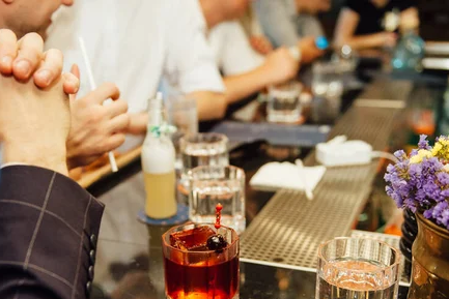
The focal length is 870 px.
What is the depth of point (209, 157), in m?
1.186
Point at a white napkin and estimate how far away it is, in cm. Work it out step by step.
Position in the image: (285, 177)
Edges: (249, 181), (324, 173)
Apparent span = sqrt((324 - 249)**2 + (181 - 173)**2) = 75 px
True span ~ 10.2 cm
Distance from the camera = focal length * true span / apparent span = 870 * 10.2 / 75 = 118.3 cm
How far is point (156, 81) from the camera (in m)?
1.749
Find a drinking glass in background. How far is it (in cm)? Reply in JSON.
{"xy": [357, 292], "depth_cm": 77.9}
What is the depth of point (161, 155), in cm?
105.9
